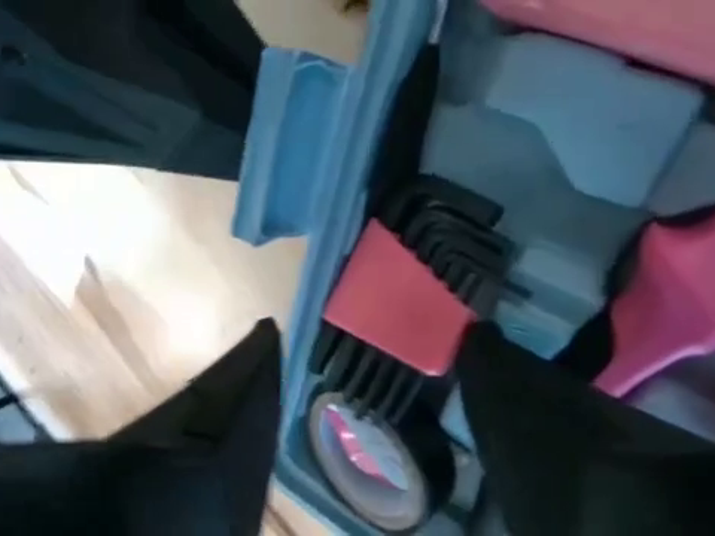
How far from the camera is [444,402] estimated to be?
0.381 ft

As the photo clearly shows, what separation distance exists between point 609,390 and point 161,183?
152mm

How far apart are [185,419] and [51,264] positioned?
202 mm

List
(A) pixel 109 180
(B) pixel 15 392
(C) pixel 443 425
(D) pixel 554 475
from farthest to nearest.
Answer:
(B) pixel 15 392
(A) pixel 109 180
(C) pixel 443 425
(D) pixel 554 475

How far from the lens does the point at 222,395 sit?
0.069 meters

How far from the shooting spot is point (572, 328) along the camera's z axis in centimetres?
9.7

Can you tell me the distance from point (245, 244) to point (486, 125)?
0.092 meters

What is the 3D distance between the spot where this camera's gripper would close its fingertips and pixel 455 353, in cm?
1.6

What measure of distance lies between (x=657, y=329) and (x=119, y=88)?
0.368ft

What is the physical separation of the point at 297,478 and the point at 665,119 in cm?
11.9

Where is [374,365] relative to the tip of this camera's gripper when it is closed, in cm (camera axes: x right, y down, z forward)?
(-0.1, 0.4, 0.3)

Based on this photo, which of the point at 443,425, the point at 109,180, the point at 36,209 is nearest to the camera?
the point at 443,425

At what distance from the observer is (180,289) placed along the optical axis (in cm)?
18.2

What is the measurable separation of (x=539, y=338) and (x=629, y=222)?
0.092 feet

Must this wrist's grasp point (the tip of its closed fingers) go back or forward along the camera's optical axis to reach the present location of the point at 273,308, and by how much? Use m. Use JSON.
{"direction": "forward", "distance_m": 0.052}

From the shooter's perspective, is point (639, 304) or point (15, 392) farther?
point (15, 392)

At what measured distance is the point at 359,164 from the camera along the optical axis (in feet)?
0.338

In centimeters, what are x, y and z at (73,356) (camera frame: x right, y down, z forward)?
(-14.2, 4.4, 23.4)

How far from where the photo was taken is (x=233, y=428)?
0.199 feet

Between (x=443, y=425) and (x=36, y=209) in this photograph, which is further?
(x=36, y=209)

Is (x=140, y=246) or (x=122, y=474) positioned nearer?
(x=122, y=474)

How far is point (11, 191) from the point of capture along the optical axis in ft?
0.726

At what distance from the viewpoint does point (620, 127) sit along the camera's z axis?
85 millimetres

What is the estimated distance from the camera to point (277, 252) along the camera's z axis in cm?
15.5

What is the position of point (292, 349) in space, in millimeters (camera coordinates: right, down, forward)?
(-16, 20, 117)

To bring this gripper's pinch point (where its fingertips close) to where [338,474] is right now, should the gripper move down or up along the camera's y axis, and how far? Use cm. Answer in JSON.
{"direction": "down", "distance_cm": 3.6}

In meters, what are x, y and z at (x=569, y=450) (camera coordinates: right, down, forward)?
(0.028, 0.024, 0.066)
